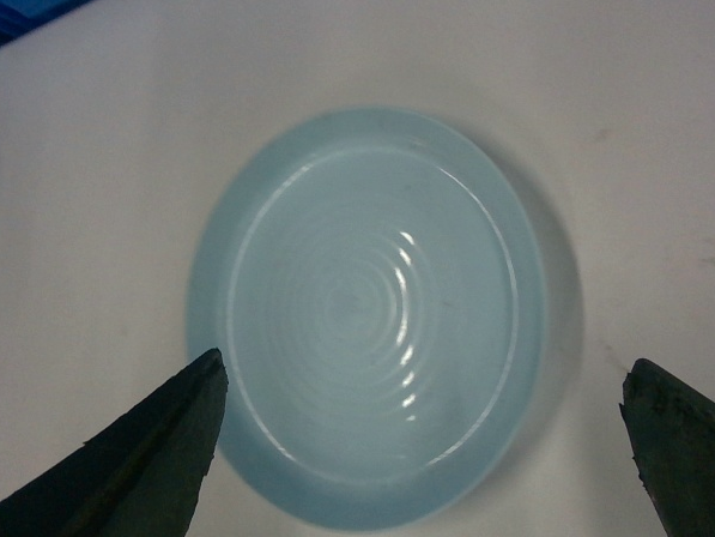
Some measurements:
[request] You're trying to reach the blue tray @ <373, 309>. Move left or right?
[reply] Left.
[request] Along the approach vector, what's the offset from the TCP to the blue tray @ <373, 309>?
[reply] 105 mm.
